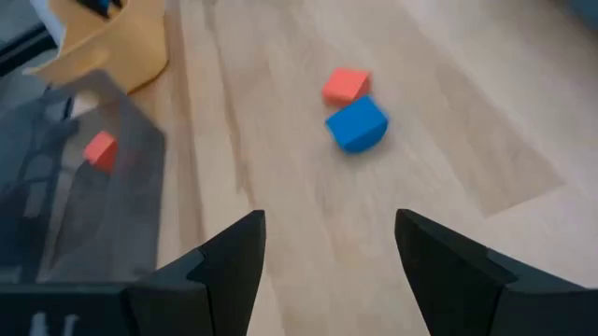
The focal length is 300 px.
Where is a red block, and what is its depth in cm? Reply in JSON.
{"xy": [346, 86], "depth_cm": 24.4}
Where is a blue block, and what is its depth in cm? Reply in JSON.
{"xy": [356, 125], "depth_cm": 21.6}
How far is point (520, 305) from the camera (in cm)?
5.3
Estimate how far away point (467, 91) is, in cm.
22.1
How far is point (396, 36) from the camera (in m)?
0.271
